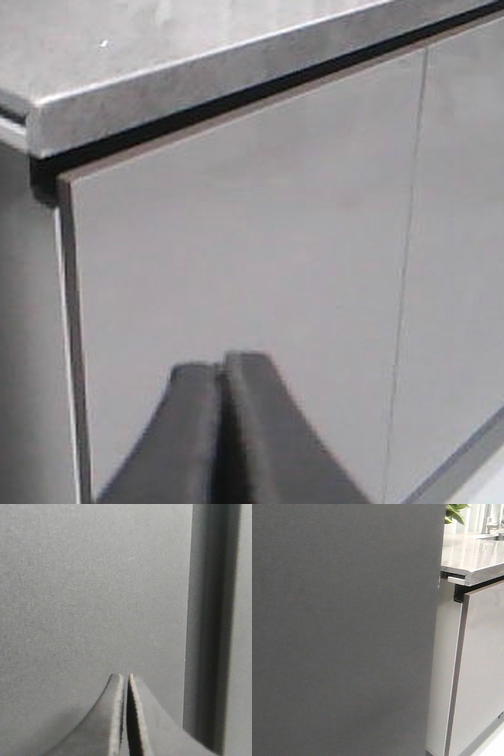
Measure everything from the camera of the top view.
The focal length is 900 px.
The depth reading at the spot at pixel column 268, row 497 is 0.083 m.
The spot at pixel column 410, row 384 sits 1.275 m from the camera.
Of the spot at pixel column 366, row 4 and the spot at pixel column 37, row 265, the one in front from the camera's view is the spot at pixel column 37, row 265.
